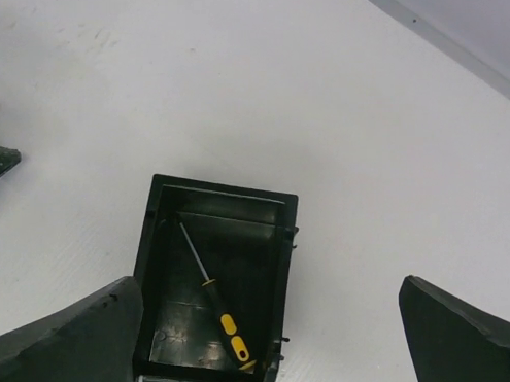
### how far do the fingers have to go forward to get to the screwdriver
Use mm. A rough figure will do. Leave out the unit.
109

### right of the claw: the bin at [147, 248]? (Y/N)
N

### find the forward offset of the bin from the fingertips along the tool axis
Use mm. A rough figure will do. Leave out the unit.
131

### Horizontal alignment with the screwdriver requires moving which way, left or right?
left

